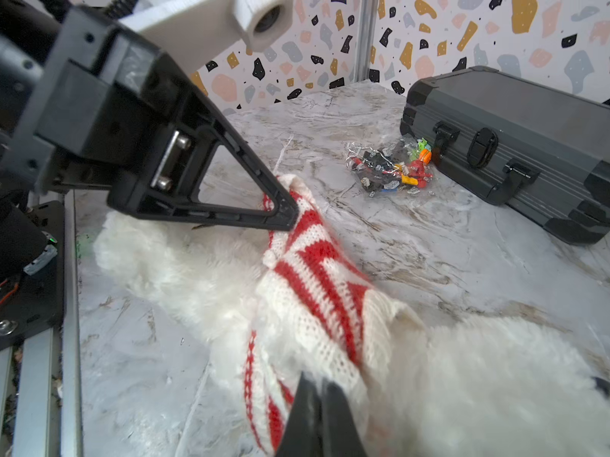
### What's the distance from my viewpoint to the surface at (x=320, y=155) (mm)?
462

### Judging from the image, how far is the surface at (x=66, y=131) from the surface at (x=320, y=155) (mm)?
394

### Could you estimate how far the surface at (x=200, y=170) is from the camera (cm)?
14.9

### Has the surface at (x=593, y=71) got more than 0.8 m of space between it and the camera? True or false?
false

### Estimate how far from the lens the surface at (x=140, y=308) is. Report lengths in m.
0.274

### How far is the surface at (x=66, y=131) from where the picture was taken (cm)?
9.5

